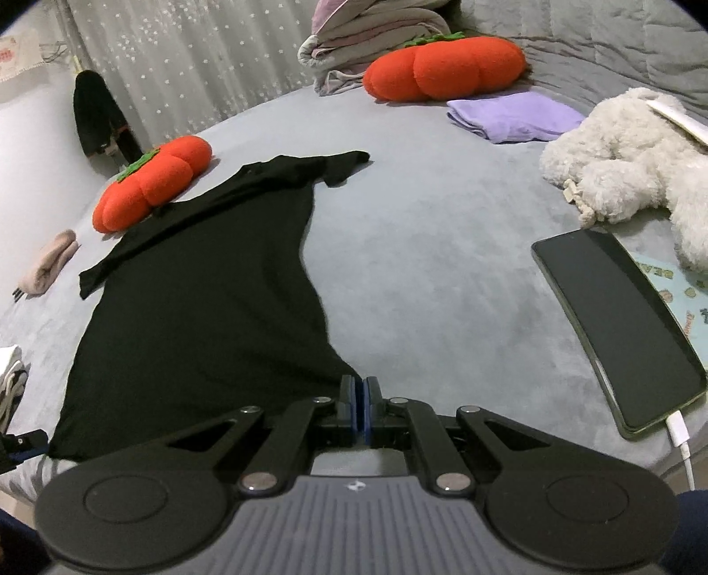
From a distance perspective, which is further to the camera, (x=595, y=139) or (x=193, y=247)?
(x=193, y=247)

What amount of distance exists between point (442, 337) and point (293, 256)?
0.180 metres

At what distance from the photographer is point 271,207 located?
42.5cm

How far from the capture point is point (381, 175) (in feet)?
1.320

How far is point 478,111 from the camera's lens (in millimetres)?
430

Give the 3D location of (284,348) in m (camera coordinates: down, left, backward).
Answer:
(0.032, 0.054, -0.247)

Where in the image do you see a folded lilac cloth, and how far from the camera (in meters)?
[513,116], 0.395 meters

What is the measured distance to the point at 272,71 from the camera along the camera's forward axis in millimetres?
1984

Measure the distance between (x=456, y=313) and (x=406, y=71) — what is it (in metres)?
0.569

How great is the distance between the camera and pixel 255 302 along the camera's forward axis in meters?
0.294

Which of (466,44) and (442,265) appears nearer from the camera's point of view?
(442,265)

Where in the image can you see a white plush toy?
(620, 151)

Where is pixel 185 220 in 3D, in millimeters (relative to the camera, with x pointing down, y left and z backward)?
(-143, 285, -486)

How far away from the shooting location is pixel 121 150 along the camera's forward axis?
6.887 feet

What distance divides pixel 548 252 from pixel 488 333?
3.56 inches

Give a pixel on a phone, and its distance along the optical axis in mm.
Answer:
(615, 327), 165 mm

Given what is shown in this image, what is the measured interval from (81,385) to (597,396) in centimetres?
50.3

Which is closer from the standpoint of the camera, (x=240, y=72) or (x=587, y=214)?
(x=587, y=214)

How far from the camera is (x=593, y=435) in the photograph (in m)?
0.137

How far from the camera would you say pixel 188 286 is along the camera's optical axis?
353 millimetres
